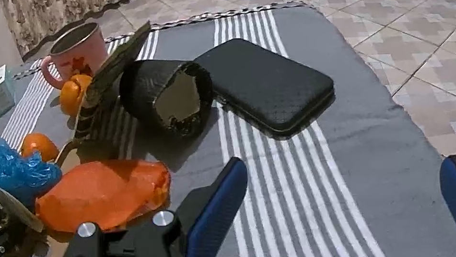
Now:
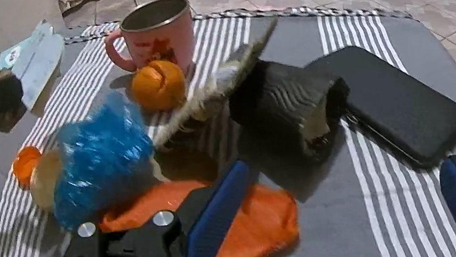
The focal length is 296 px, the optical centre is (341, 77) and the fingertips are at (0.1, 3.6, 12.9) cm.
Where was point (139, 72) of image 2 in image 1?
[63, 87]
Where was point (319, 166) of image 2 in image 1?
[191, 142]
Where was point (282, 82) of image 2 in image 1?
[147, 73]
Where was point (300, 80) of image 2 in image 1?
[159, 69]
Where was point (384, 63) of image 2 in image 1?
[260, 48]
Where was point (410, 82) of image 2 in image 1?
[279, 61]
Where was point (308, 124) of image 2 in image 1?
[159, 103]
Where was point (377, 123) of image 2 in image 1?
[239, 100]
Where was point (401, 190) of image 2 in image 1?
[258, 157]
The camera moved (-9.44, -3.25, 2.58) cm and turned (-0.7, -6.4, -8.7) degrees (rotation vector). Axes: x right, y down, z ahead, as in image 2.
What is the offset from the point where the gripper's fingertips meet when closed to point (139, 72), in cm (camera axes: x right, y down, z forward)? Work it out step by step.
In image 1: (63, 87)
Lens distortion: too large to triangulate
Estimated depth ≈ 22.1 cm
Right of the camera ≈ -18.2 cm
Down from the camera ≈ -0.5 cm
Offset = (right, down, depth) - fingertips = (-18.2, -0.5, 22.1) - (0.1, 3.6, 12.9) = (-18.3, -4.1, 9.2) cm
Between the fingers? no
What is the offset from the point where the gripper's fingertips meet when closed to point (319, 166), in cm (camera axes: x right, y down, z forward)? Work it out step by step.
In image 1: (191, 142)
Lens distortion: too large to triangulate
Estimated depth ≈ 21.9 cm
Right of the camera ≈ -1.7 cm
Down from the camera ≈ 6.8 cm
Offset = (right, down, depth) - fingertips = (-1.7, 6.8, 21.9) - (0.1, 3.6, 12.9) = (-1.8, 3.2, 9.0) cm
Between the fingers? no
